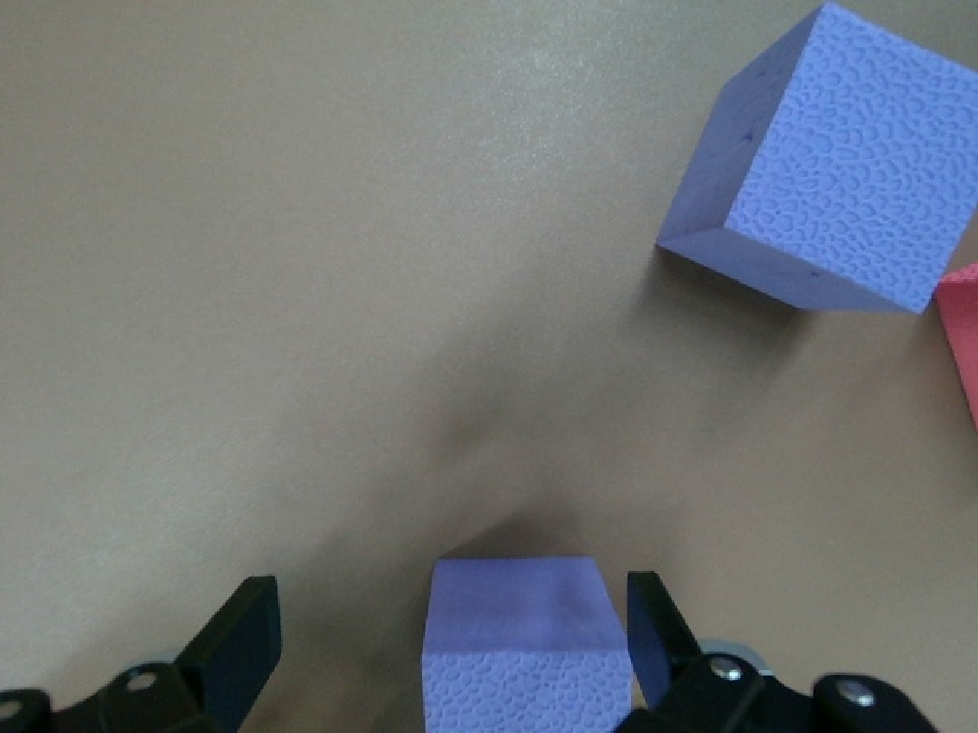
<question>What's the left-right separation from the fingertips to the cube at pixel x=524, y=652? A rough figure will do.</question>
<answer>Right: 2cm</answer>
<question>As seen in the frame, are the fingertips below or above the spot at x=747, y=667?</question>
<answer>Above</answer>
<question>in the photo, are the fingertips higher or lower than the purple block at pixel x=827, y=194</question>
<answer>Lower</answer>
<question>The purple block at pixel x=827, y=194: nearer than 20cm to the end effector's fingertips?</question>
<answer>Yep</answer>
